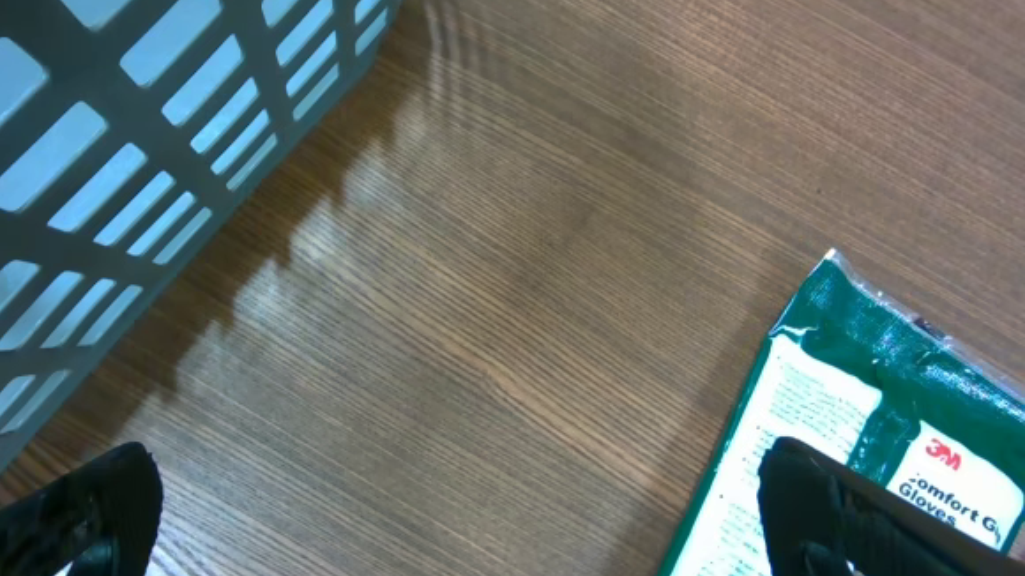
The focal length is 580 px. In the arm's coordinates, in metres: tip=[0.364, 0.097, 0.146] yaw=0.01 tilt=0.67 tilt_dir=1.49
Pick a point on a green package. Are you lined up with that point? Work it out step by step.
Green package: at (866, 384)
Where the gripper would land if lowered straight down: (433, 424)
Offset right in the picture ~ 0.195 m
Offset up in the picture ~ 0.018 m
Picture right, in the arm's axes = (cos(yaw), sin(yaw)) = (cos(0.01), sin(0.01)) = (1.000, 0.010)
Picture up, in the arm's axes = (-sin(yaw), cos(yaw)) = (-0.010, 1.000)
Move = offset right * picture right + offset up * picture up = 0.195 * (1.000, 0.010) + 0.018 * (-0.010, 1.000) = (0.195, 0.020) m
Target = tip + move = (0.364, 0.097) + (0.195, 0.020) = (0.559, 0.117) m
Distance to move = sqrt(0.195**2 + 0.020**2) = 0.196 m
Lined up (within 0.02 m)? 0.196 >= 0.02, so no
